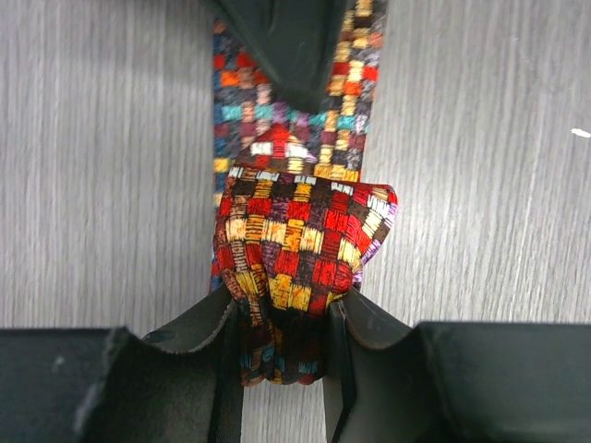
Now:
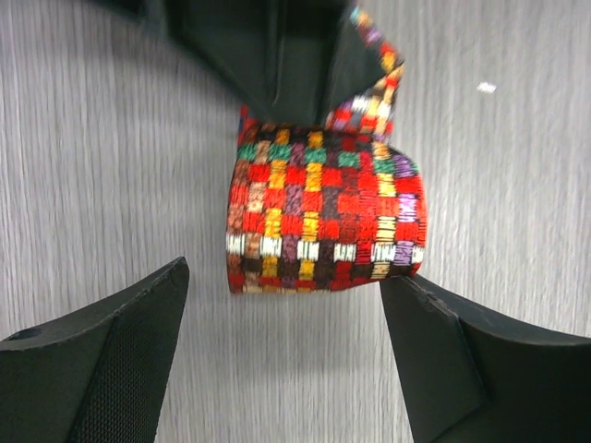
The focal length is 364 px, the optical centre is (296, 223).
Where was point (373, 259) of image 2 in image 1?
moved
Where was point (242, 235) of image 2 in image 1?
moved
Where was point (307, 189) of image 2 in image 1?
moved
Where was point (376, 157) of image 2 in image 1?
moved
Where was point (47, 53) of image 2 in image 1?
[94, 60]
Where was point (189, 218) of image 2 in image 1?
hidden
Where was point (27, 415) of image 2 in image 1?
on the gripper
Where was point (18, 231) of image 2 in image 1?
[44, 251]
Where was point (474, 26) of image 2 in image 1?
[573, 62]
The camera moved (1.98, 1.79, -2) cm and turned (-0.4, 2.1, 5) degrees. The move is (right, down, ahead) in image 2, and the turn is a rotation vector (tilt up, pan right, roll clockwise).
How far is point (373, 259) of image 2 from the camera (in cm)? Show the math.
Same point in image 1: it moved, so can't triangulate
Depth by eye ≈ 11.8 cm
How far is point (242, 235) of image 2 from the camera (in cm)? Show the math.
Same point in image 1: it moved, so can't triangulate
Depth by eye ≈ 11.3 cm
